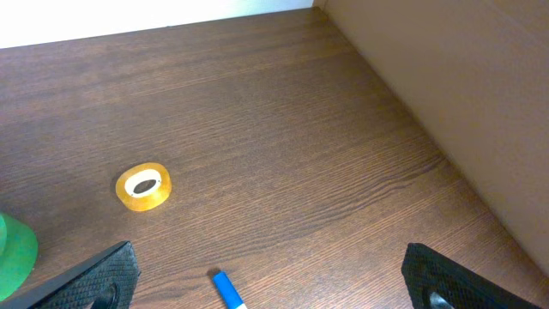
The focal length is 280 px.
forward distance from the fingertips along the tool axis to the green tape roll at pixel x=18, y=239 = 12.8 cm.
the small yellow tape roll at pixel x=141, y=201 forward separation from fingertips along the tool axis = 18.8 cm.
the small yellow tape roll at pixel x=141, y=201 L/R of the fingertips = Left.
the green tape roll at pixel x=18, y=239 left/right from fingers = 23.8 cm left.
